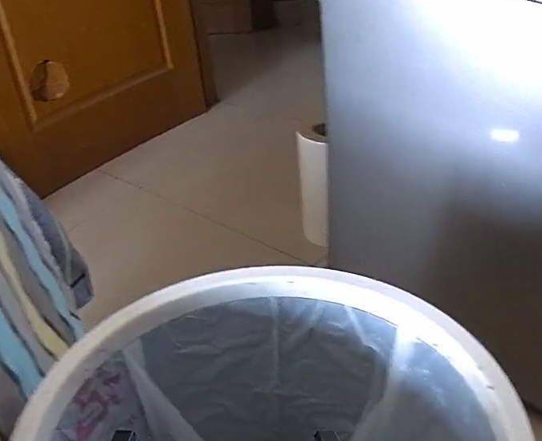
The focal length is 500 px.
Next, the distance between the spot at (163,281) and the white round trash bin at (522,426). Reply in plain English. About 35.3 inches.
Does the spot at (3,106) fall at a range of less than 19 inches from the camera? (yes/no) no
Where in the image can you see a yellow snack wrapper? I can't tell, because I don't see any yellow snack wrapper.
